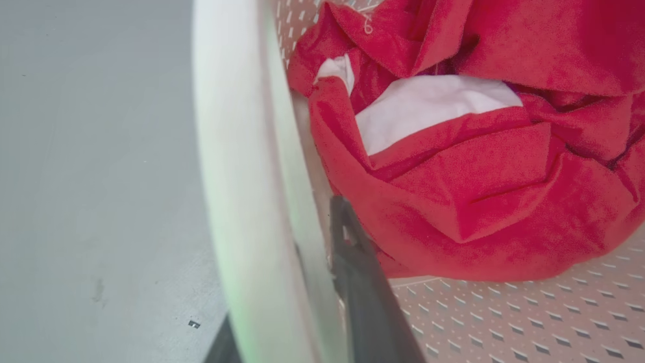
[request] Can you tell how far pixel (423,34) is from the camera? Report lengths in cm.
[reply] 20 centimetres
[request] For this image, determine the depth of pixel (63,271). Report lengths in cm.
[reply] 30 centimetres
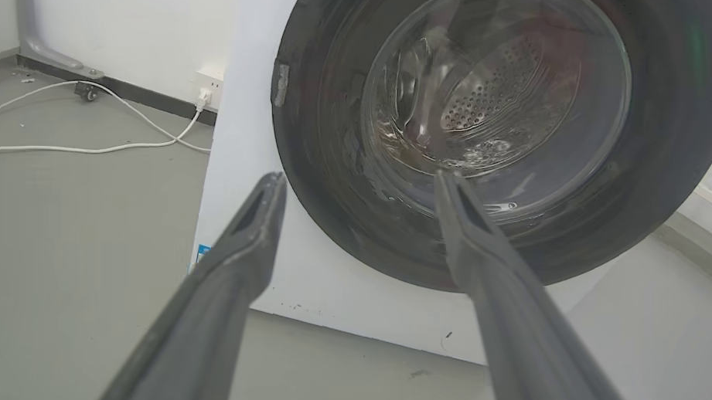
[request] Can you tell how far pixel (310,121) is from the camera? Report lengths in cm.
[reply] 44 centimetres
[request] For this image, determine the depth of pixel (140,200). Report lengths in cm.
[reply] 86 centimetres
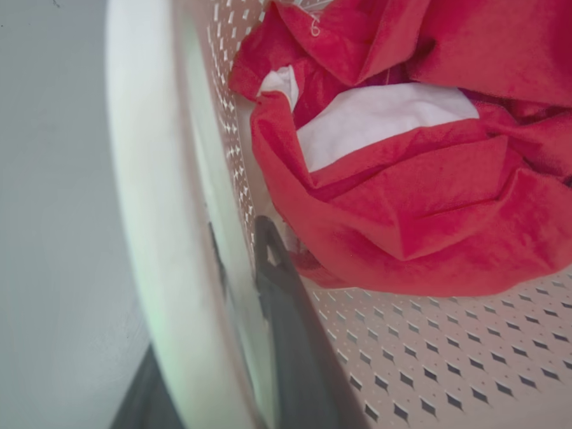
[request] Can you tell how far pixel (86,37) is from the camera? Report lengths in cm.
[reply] 40 centimetres
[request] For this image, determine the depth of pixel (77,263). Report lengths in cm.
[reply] 40 centimetres
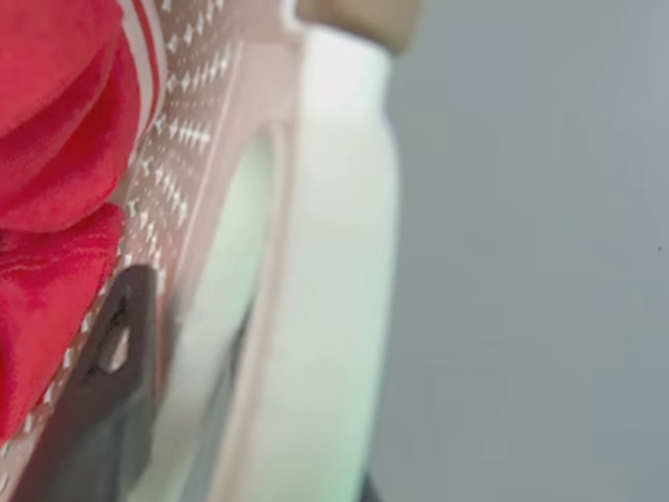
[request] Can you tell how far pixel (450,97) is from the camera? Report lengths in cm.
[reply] 46 centimetres
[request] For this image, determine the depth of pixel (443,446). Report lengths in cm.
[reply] 43 centimetres
